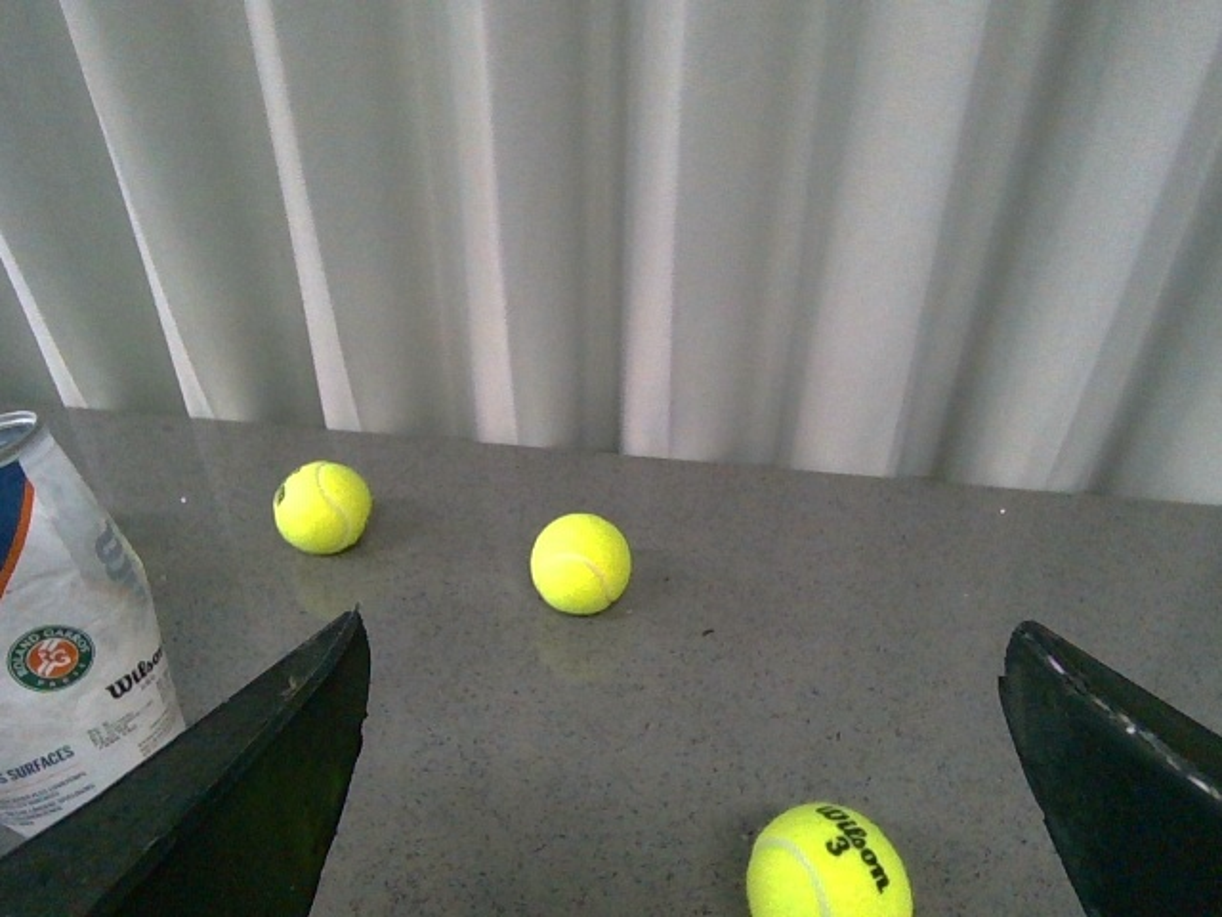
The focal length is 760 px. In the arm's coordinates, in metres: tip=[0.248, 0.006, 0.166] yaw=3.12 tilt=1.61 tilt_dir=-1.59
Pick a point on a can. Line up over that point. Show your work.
Can: pixel (86, 686)
Spot straight below the gripper: below the image
Offset right in the image ~ -0.208 m
Offset up in the image ~ 0.131 m
Image right, in the arm's axes = (cos(yaw), sin(yaw)) = (cos(3.12), sin(3.12)) = (-1.000, 0.022)
Image up, in the arm's axes = (-sin(yaw), cos(yaw)) = (-0.022, -1.000)
Move = offset right * image right + offset up * image up = -0.208 * (-1.000, 0.022) + 0.131 * (-0.022, -1.000) = (0.205, -0.136) m
New position = tip + move = (0.248, 0.006) + (0.205, -0.136) = (0.453, -0.130) m
Distance to move = sqrt(0.205**2 + (-0.136)**2) = 0.246 m
Lined up already (within 0.02 m)? 0.246 >= 0.02, so no
